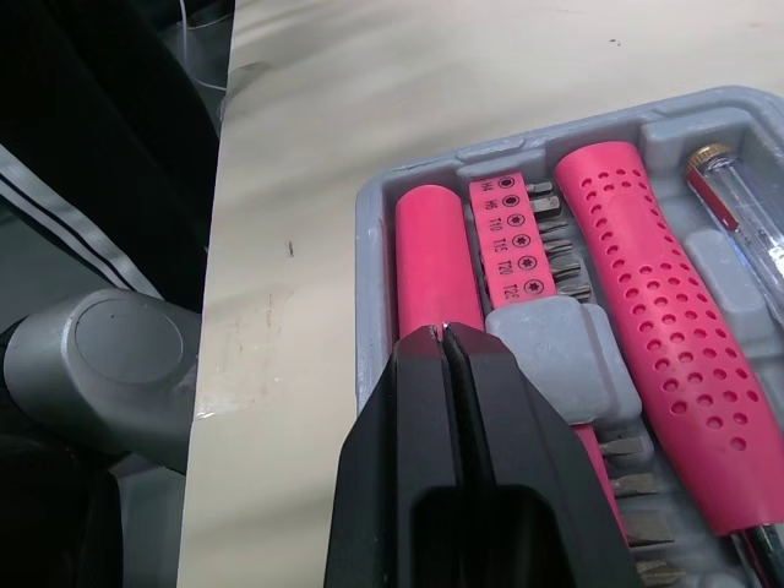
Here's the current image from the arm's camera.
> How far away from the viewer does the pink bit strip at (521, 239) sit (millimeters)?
about 130 millimeters
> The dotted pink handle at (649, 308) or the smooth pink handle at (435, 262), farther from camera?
the smooth pink handle
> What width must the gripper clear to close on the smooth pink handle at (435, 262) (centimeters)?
about 2.1 centimeters
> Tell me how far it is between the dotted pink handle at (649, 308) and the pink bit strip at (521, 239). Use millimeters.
about 38 millimeters
